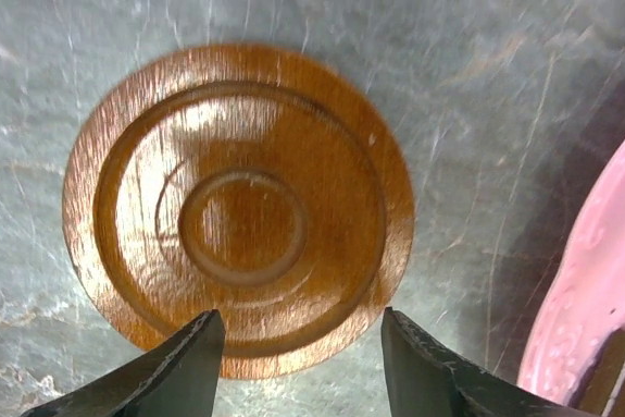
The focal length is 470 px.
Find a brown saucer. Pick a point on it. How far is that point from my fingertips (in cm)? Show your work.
Where the fingertips would meet: at (300, 321), depth ≈ 14.9 cm
Brown saucer: at (239, 201), depth ≈ 14.9 cm
Forward = object depth − fingertip depth = 14.9 − 14.9 = 0.0 cm
Right of the fingertips ≈ -1.9 cm
Down from the fingertips ≈ -3.8 cm
Distance = √(forward² + right² + down²) = √(0.0² + (-1.9)² + (-3.8)²) = 4.2 cm
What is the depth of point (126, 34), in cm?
13.5
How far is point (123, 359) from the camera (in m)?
0.173
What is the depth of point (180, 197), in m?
0.147
